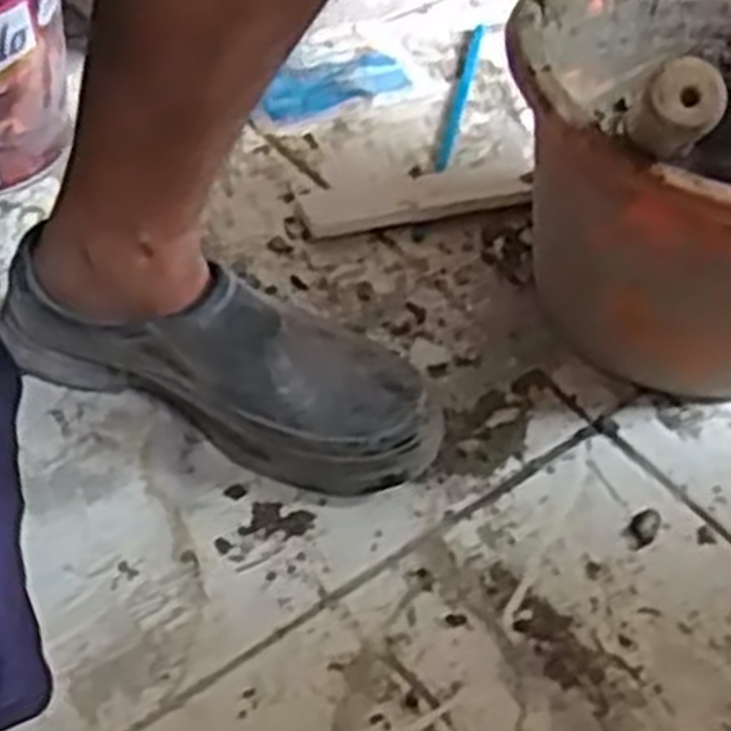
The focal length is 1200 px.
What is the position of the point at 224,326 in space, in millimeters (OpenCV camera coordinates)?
(-77, -22, 656)

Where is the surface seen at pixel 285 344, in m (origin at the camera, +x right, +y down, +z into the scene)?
(-0.045, -0.012, 0.675)

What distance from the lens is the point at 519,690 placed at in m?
0.613

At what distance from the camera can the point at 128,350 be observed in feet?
2.198

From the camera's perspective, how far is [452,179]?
34.68 inches

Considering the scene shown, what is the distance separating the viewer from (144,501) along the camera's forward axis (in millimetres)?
669

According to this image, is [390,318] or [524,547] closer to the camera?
[524,547]

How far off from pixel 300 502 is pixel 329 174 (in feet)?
0.967

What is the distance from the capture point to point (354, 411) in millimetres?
657

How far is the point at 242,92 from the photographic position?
1.871ft

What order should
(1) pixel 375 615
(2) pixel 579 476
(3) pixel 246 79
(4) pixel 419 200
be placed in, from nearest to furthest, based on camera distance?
(3) pixel 246 79
(1) pixel 375 615
(2) pixel 579 476
(4) pixel 419 200

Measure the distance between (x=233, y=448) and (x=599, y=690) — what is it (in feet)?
0.781

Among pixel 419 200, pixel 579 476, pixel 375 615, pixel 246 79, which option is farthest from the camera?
pixel 419 200

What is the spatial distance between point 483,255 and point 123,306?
0.277 metres

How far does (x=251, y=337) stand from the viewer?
66.2 centimetres

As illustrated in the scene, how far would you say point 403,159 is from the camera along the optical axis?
0.894 m

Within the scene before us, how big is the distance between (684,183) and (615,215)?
4.9 cm

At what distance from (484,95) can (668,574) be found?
0.444 metres

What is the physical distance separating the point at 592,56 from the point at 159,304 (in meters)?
0.339

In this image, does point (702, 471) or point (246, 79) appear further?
point (702, 471)

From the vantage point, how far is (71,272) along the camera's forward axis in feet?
2.172

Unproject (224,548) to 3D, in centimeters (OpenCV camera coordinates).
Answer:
(-7.7, 10.0, 65.6)

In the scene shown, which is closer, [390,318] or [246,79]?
[246,79]
